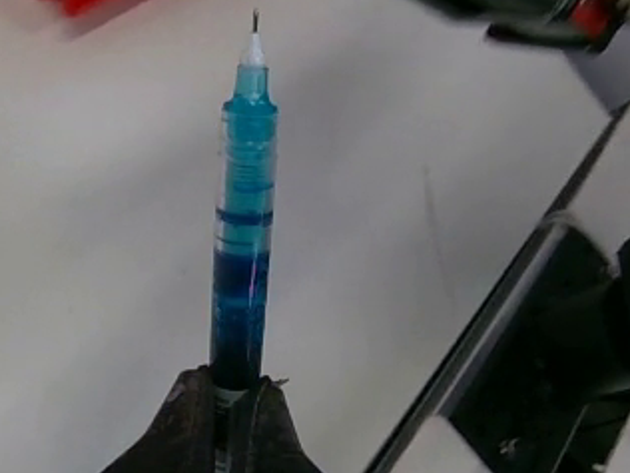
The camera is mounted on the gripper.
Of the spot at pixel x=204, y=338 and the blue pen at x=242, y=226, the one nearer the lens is the blue pen at x=242, y=226.
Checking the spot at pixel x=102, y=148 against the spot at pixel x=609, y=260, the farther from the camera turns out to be the spot at pixel x=609, y=260.
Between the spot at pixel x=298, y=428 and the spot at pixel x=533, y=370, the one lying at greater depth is the spot at pixel x=533, y=370.
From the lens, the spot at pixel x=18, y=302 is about 329 mm away.
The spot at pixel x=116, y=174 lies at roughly 380 mm from the camera.
